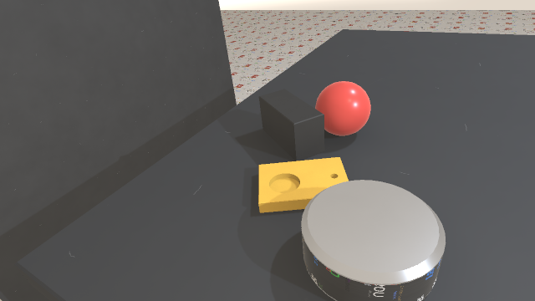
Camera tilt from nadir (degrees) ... 57 deg
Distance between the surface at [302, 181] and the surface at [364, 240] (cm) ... 10 centimetres
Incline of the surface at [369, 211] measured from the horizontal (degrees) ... 0 deg
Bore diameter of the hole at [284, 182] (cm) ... 3 centimetres
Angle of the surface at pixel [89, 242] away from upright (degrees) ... 90 deg
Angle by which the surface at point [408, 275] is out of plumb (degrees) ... 44 deg
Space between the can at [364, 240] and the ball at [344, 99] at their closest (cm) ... 10 centimetres
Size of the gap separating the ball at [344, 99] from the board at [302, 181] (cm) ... 4 centimetres
